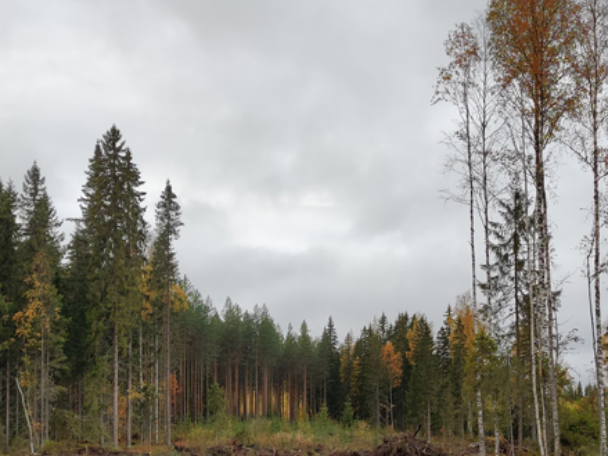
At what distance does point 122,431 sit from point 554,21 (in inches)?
1588

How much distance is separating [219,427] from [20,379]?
39.5 ft

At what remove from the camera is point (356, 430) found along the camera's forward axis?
39617mm

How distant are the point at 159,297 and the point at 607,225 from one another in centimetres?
2704

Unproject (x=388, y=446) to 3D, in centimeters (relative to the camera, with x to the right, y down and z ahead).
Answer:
(291, 764, 2113)

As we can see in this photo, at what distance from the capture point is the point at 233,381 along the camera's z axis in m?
74.8

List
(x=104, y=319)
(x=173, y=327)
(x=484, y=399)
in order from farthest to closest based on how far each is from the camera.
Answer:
(x=173, y=327) → (x=104, y=319) → (x=484, y=399)

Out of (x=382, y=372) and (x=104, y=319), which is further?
(x=382, y=372)

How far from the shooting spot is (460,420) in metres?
54.4

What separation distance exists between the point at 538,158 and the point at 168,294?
2585 centimetres

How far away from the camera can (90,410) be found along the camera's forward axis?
37231mm

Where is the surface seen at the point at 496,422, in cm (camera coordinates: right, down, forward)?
(686, 700, 2197)

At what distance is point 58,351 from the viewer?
126 feet

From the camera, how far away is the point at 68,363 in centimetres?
4094

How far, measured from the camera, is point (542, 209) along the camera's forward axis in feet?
59.1

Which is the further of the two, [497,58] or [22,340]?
[22,340]

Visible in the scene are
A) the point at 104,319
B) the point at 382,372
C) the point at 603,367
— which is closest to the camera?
the point at 603,367

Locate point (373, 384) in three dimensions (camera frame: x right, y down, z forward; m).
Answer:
(7.88, 18.16, 70.40)

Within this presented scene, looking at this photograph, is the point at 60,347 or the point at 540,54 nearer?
the point at 540,54

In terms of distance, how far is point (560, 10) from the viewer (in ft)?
60.0

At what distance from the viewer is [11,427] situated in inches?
1611

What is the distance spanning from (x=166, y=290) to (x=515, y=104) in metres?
25.2

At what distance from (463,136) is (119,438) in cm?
3361
